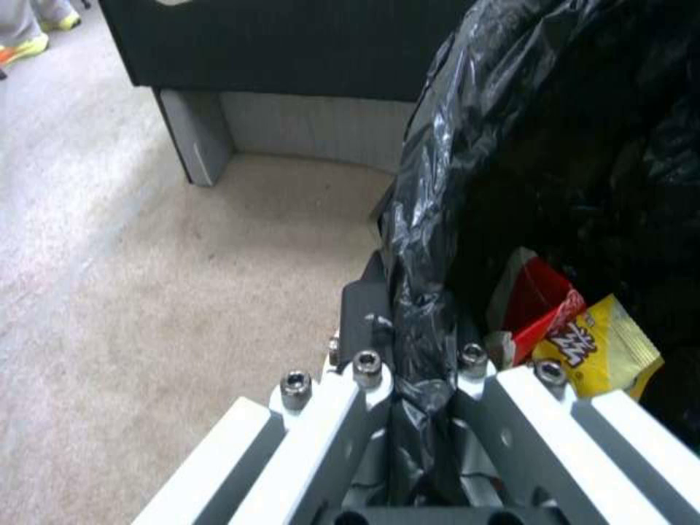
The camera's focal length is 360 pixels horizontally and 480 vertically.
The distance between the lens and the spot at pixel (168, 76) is 0.663 meters.
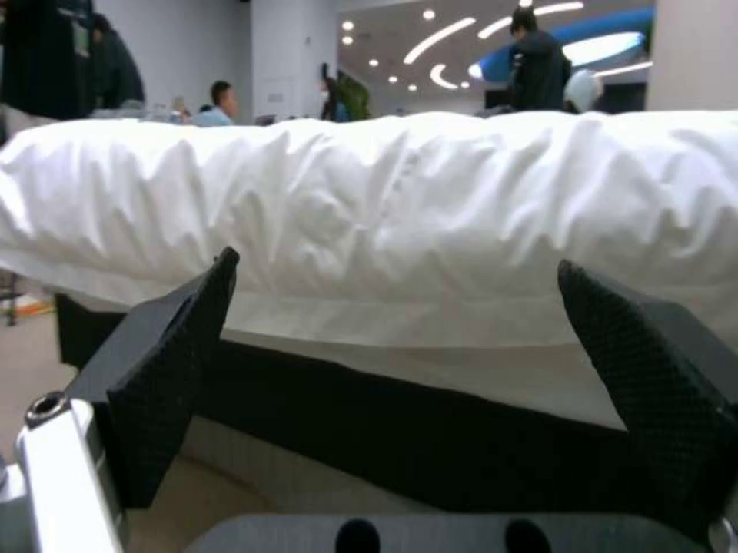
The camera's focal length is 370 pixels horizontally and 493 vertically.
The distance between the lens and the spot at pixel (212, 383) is 0.635 meters.
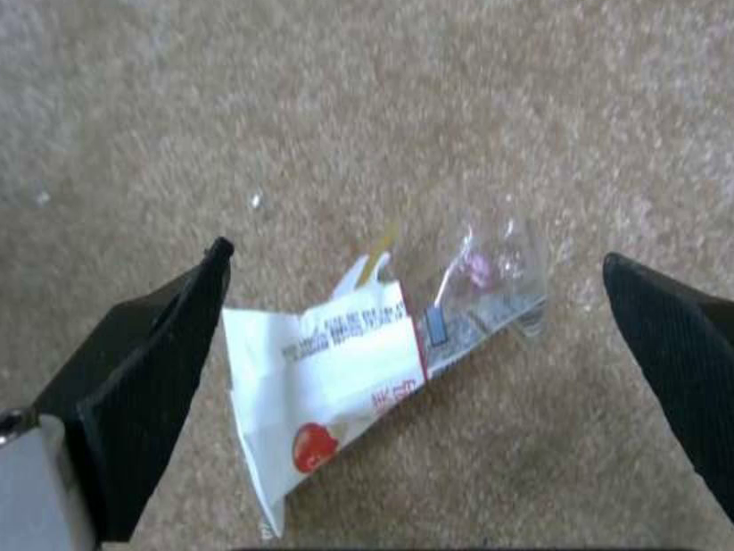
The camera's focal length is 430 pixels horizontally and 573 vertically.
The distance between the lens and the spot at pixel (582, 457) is 0.173 meters.
